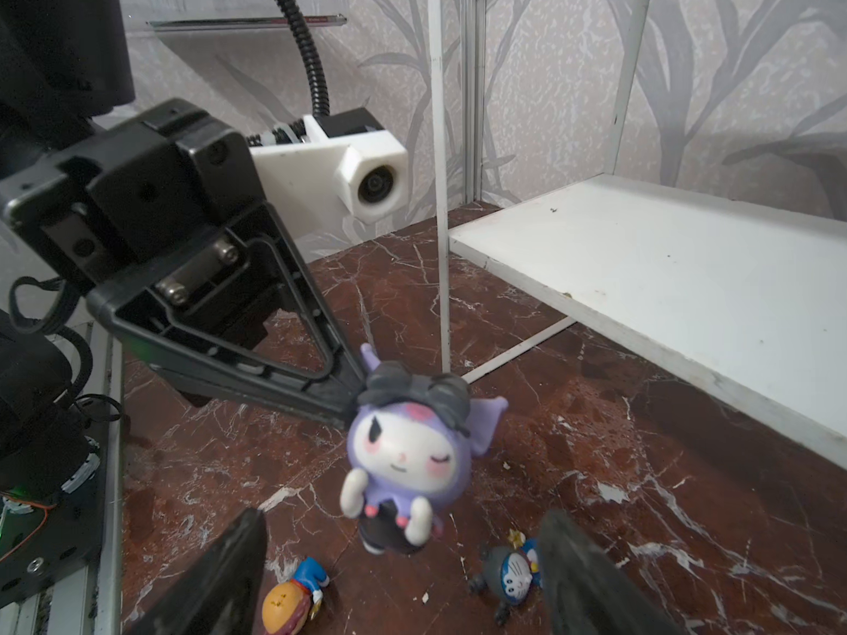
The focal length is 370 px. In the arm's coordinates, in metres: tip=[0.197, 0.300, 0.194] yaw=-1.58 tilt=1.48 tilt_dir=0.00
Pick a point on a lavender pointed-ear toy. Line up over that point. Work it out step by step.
Lavender pointed-ear toy: pixel (419, 433)
Going straight down, the gripper lands at: (393, 529)
Error right in the image ≈ 0.009 m
Error up in the image ≈ 0.012 m
Image right, in the arm's axes = (cos(yaw), sin(yaw)) = (cos(-1.58), sin(-1.58)) = (-0.009, -1.000)
Image up, in the arm's axes = (-sin(yaw), cos(yaw)) = (1.000, -0.009)
Move = error right × image right + error up × image up = 0.009 × (-0.009, -1.000) + 0.012 × (1.000, -0.009) = (0.012, -0.009) m
Goal = tip + move = (0.197, 0.300) + (0.012, -0.009) = (0.209, 0.291) m
Distance to move = √(0.012² + (-0.009)²) = 0.015 m
Lined up already (within 0.02 m)? 0.015 < 0.02, so yes
